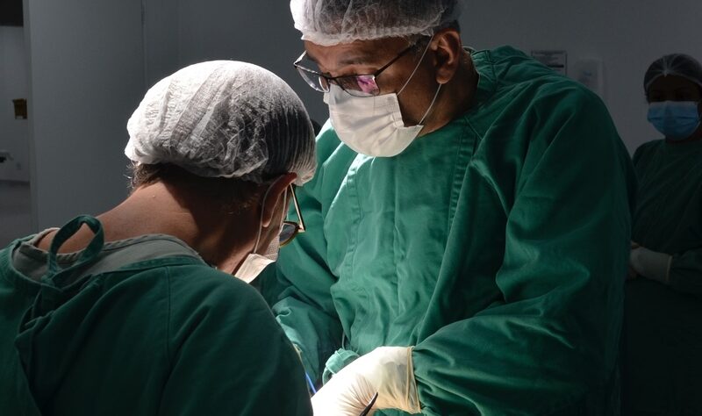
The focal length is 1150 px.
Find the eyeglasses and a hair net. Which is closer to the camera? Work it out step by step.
Eyeglasses: pixel (345, 81), depth ≈ 165.9 cm
Hair net: pixel (225, 124), depth ≈ 136.5 cm
Depths: 136.5 < 165.9
Answer: hair net
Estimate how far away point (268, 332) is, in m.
1.228
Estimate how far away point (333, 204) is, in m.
1.805
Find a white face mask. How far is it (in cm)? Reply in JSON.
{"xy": [373, 120], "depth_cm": 166.3}
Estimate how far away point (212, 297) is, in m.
1.205
